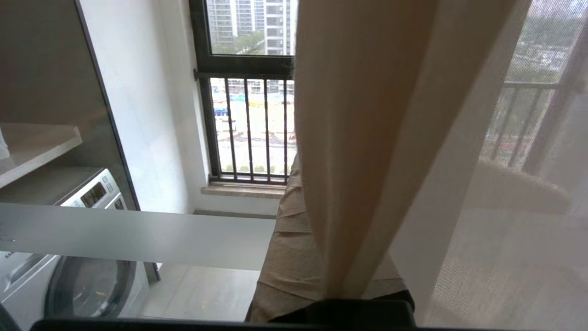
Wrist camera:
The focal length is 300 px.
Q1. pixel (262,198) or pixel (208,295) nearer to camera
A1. Pixel (208,295) is closer.

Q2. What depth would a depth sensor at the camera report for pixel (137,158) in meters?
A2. Somewhere near 1.41 meters.

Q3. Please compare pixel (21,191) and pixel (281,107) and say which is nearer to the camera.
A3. Pixel (21,191) is closer to the camera.

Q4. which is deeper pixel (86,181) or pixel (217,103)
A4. Pixel (217,103) sits farther back.

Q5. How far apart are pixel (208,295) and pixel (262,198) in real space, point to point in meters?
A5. They're about 0.63 meters apart.

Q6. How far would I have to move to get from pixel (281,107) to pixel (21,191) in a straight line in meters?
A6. Just about 1.24 meters.

